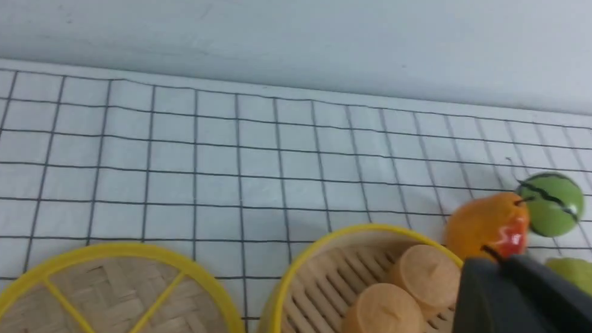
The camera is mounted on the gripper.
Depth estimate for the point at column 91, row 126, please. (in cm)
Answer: ~50.6 cm
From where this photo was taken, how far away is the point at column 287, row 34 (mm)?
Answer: ~580 mm
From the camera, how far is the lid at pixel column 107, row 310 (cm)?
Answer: ~39.4 cm
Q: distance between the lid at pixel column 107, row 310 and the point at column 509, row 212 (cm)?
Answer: ~34.0 cm
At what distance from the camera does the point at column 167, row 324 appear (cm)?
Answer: ~39.9 cm
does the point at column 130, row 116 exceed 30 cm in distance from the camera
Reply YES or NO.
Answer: YES
